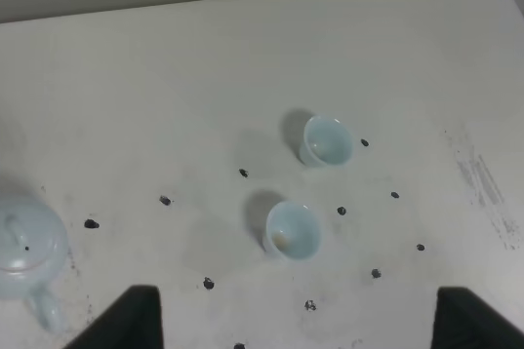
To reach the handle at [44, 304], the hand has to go left.
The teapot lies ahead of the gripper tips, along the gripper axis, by 249mm.
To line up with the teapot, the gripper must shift left.
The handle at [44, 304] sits 451mm from the camera.
